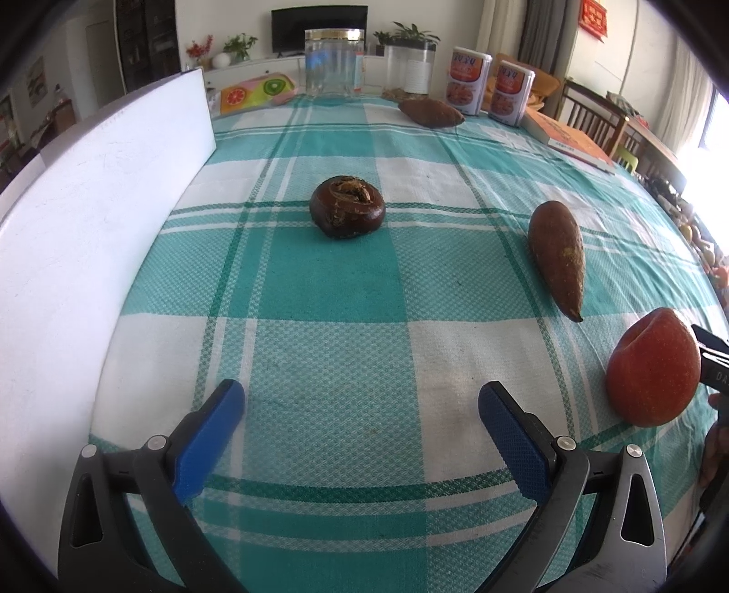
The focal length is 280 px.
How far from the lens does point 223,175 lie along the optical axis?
21.0cm

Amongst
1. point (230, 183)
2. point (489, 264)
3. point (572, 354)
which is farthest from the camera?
point (230, 183)

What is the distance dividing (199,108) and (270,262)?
195mm

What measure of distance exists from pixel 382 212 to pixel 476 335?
0.09m

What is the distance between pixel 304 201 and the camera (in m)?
0.19

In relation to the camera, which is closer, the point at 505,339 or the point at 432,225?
the point at 505,339

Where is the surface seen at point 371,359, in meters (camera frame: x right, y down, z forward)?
(0.005, 0.026, 0.123)

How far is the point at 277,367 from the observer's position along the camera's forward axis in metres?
0.12

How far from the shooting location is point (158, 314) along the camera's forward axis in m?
0.13

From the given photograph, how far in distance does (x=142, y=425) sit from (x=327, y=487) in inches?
3.57

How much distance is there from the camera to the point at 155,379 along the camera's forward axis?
0.11 m

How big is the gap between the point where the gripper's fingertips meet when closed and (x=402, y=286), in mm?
51

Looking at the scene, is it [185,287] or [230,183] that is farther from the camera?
[230,183]

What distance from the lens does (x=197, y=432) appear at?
2.73 inches

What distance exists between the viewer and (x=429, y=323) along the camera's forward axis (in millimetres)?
134

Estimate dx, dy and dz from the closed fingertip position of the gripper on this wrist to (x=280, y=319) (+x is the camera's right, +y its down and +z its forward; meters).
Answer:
(-0.038, -0.026, 0.001)

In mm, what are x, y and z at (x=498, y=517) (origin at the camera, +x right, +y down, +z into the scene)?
(57, 89, 80)

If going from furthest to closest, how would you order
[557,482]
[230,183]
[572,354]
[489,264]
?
[230,183] > [489,264] > [572,354] > [557,482]

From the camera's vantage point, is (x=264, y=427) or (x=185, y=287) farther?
(x=185, y=287)

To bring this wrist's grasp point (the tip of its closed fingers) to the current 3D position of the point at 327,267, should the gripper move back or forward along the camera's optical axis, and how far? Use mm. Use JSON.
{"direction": "forward", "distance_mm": 22}

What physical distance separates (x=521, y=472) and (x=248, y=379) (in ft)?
0.37

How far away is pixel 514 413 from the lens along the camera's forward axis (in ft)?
0.26

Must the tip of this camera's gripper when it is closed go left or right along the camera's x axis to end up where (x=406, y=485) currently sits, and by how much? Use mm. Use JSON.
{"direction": "right", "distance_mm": 18}

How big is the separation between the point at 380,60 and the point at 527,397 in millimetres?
501

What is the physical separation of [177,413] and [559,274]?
0.697ft

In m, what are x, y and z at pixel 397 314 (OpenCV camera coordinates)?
(0.018, 0.006, 0.137)

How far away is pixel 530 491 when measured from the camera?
0.06 m
